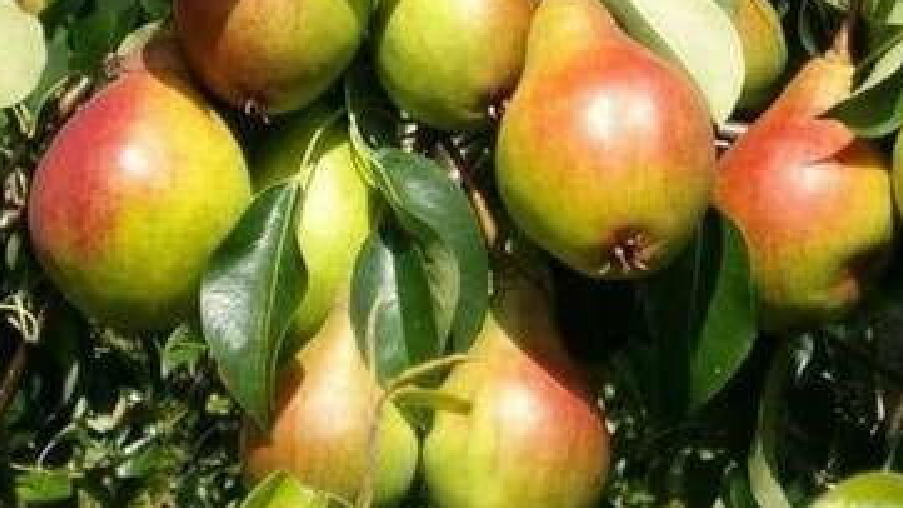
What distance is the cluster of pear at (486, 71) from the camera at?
Close to 107.9 centimetres.
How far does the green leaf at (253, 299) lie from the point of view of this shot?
Around 104.4 centimetres.
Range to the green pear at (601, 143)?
Its depth is about 103.4 centimetres.
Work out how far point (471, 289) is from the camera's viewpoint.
That's 105.9 centimetres.
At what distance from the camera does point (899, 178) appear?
Looks like 113.4 centimetres.
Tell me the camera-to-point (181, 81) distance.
The camera is 109.5 centimetres from point (181, 81).
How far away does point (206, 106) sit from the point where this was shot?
Maybe 109.5 centimetres.
